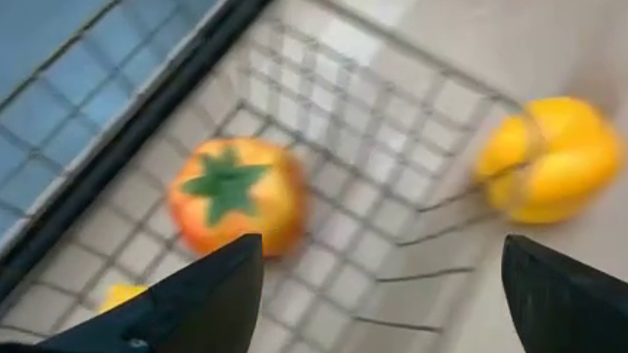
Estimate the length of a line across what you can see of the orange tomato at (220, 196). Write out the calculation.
Real size ~ 8.0 cm
Edges: (167, 196), (306, 196)
Apparent size = 306 - 167 = 139 px
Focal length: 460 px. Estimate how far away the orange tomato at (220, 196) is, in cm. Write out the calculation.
Depth = focal length * real size / apparent size = 460 * 8.0 / 139 = 26.5 cm
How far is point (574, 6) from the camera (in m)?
0.405
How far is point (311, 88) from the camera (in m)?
0.362
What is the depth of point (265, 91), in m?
0.358
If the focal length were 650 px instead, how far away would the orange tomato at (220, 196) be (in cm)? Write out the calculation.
Depth = focal length * real size / apparent size = 650 * 8.0 / 139 = 37.4 cm
